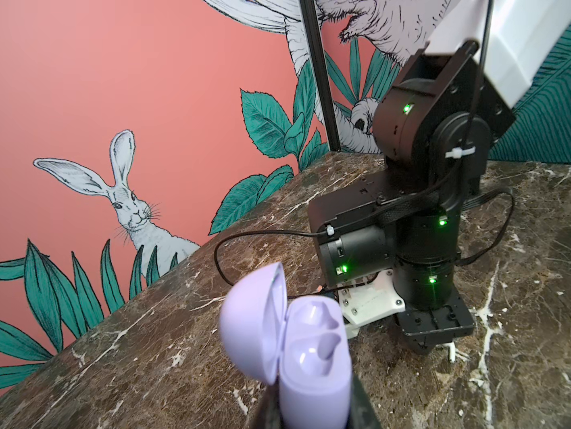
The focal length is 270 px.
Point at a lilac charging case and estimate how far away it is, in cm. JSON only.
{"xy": [311, 376], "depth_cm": 7.0}
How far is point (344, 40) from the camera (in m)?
0.815
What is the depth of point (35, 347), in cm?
51.5
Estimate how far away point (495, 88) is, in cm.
16.5
